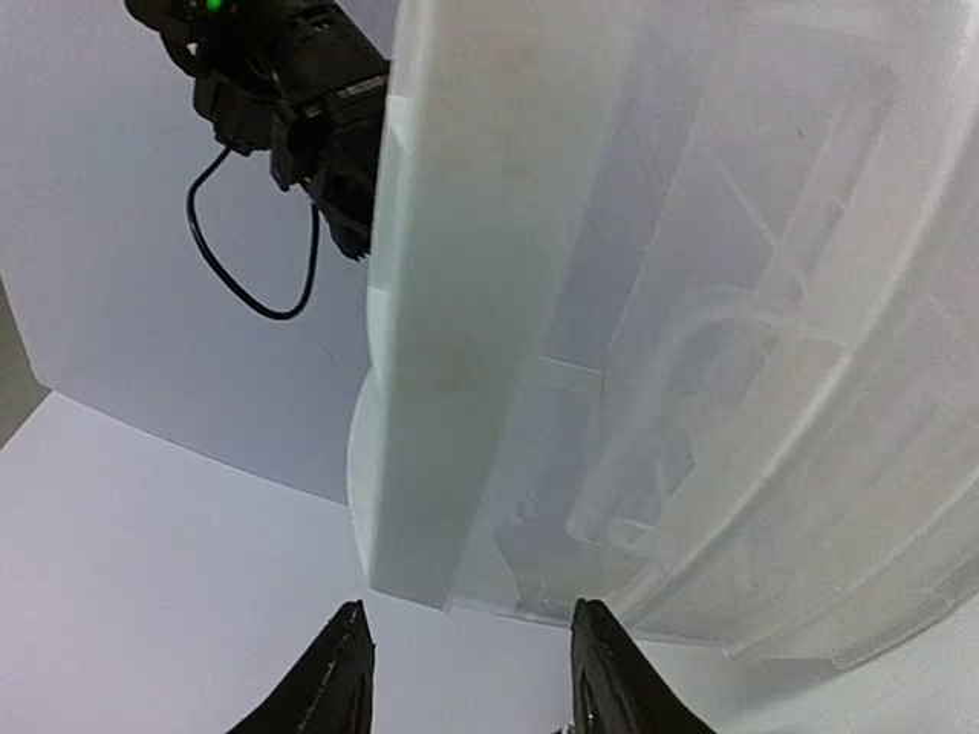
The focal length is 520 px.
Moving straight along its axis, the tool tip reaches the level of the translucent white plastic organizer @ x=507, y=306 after 0.026 m.
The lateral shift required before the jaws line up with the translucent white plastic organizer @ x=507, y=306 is 0.006 m right.
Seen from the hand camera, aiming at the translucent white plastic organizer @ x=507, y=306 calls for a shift up.
